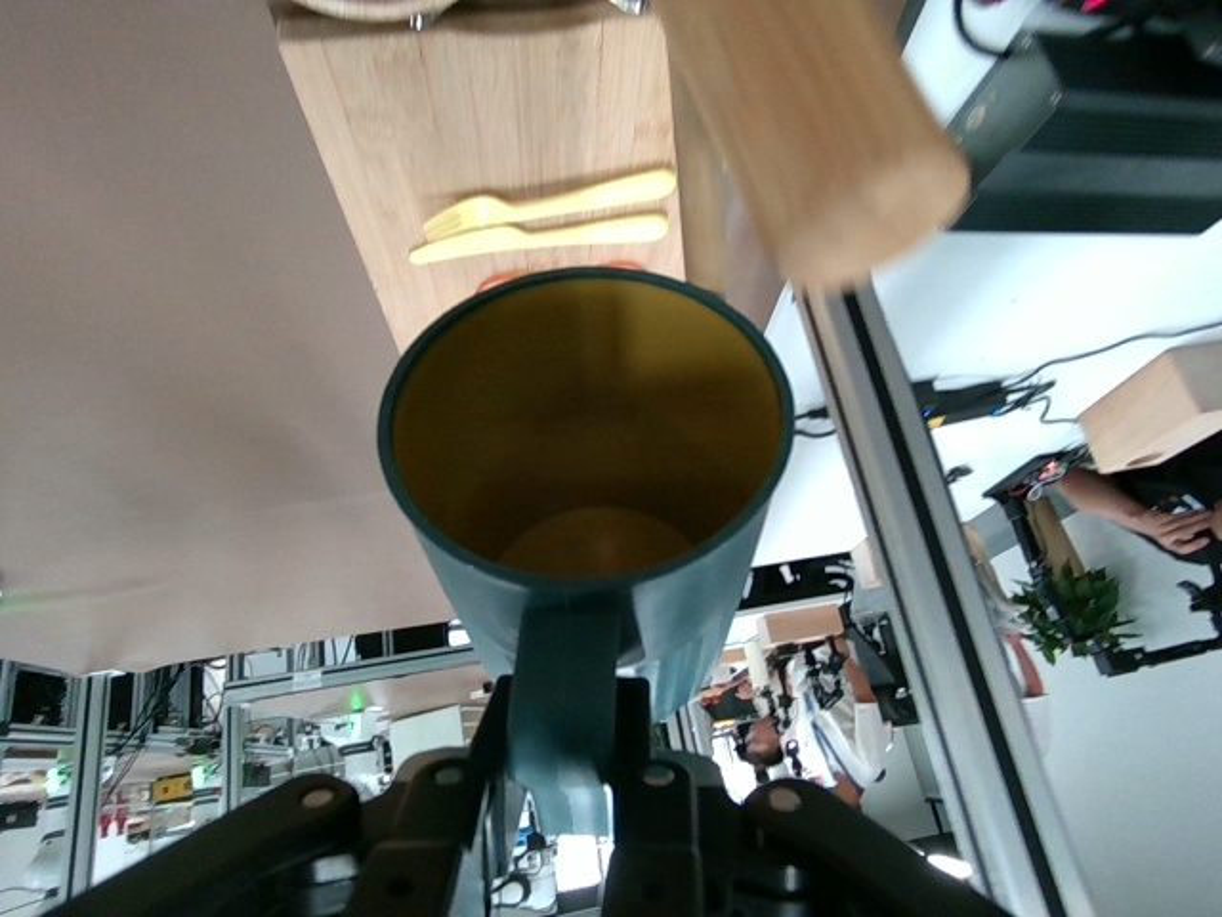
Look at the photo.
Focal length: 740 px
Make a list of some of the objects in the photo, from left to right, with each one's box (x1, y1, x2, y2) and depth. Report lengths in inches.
wooden cutting board: [273, 0, 684, 350]; 15.6 in
yellow knife: [409, 212, 668, 266]; 19.6 in
wooden cylinder: [653, 0, 970, 290]; 5.7 in
cardboard box: [1079, 342, 1222, 474]; 36.6 in

